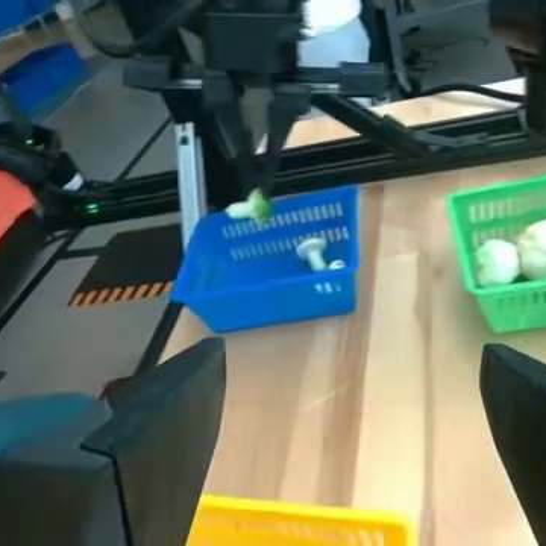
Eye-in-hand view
### How far would my fingertips travel in a straight line to get to the green basket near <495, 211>?
approximately 31.3 cm

### What forward advance puts the fingertips level with the mushroom near <313, 244>?
approximately 33.2 cm

### Should the TCP slide left or right to align with the mushroom near <313, 244>?
left

